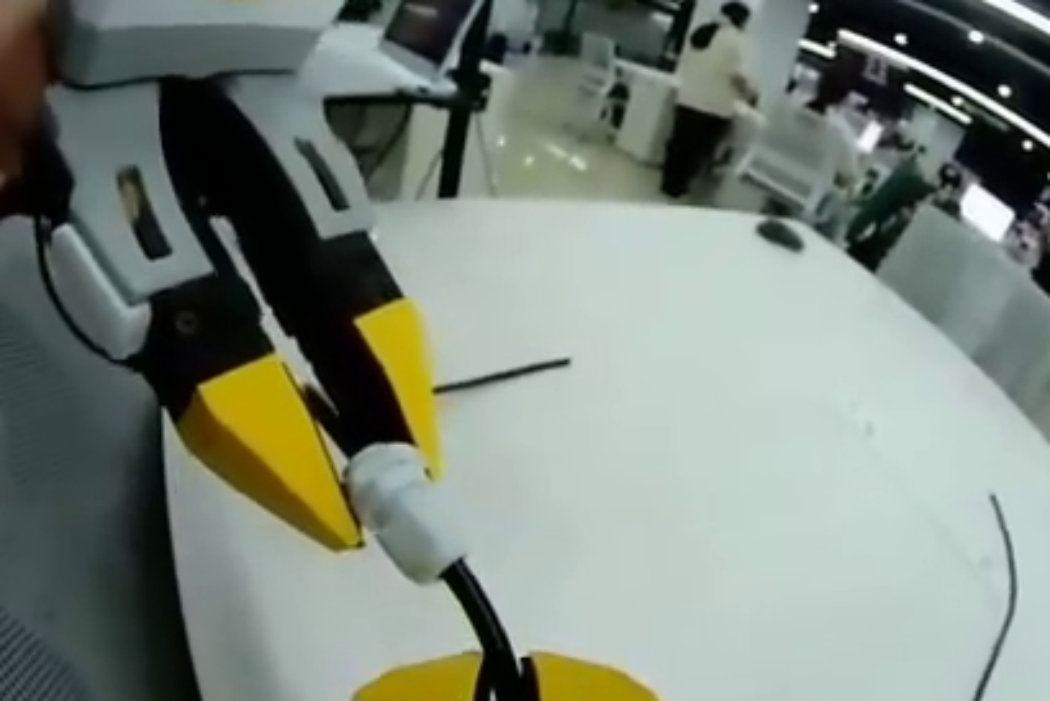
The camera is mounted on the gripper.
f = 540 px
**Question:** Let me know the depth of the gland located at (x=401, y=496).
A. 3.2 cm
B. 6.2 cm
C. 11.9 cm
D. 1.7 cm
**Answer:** C

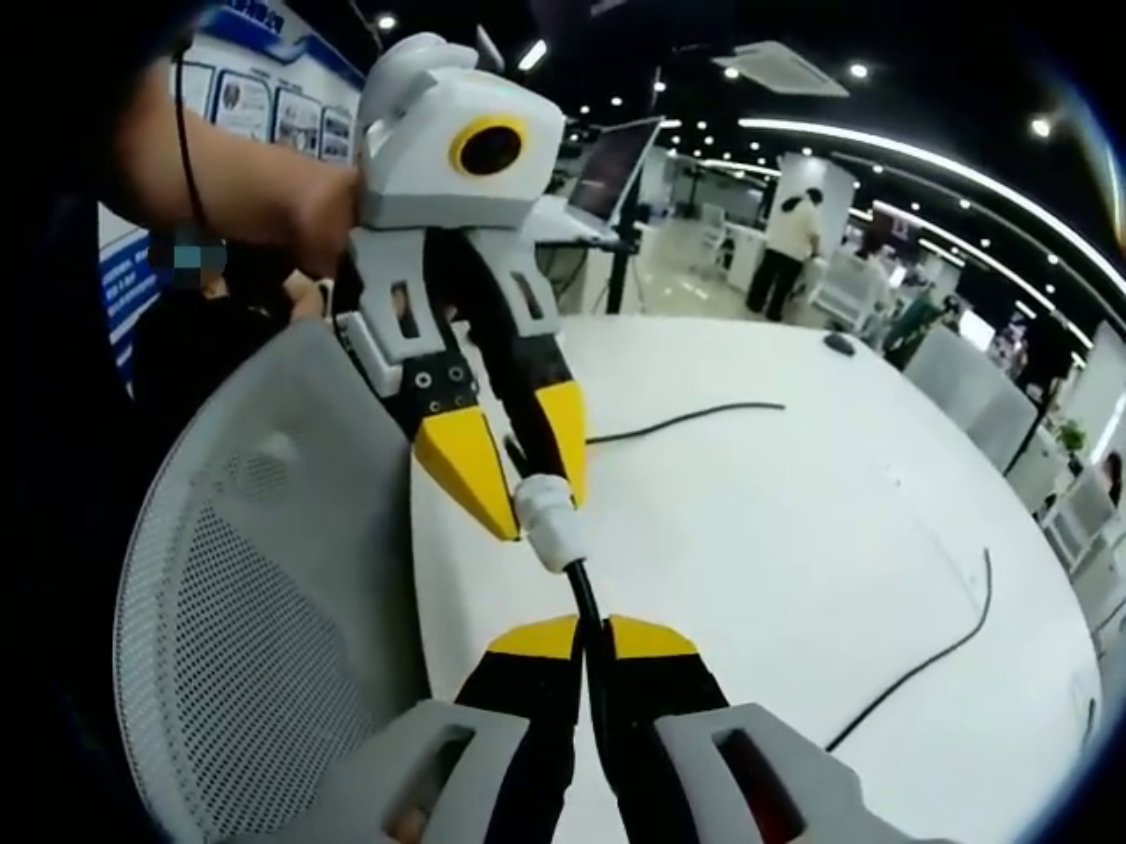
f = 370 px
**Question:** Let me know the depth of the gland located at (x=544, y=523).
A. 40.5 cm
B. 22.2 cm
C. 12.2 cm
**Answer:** C

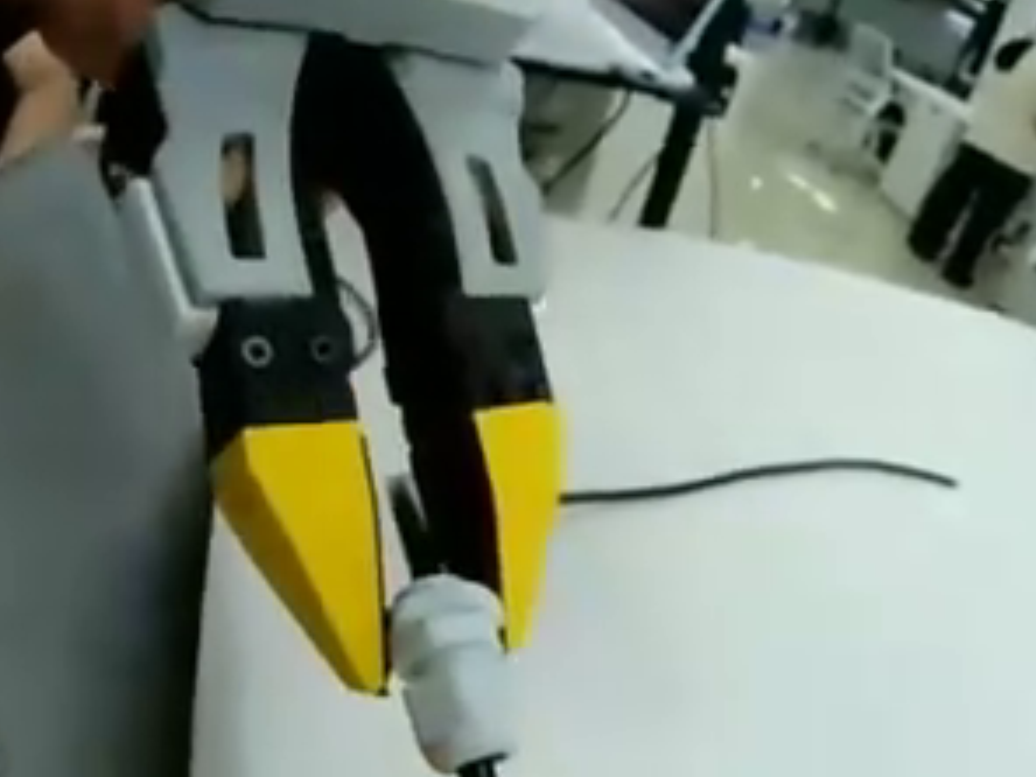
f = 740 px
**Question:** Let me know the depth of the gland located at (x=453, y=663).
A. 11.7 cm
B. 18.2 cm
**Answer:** A

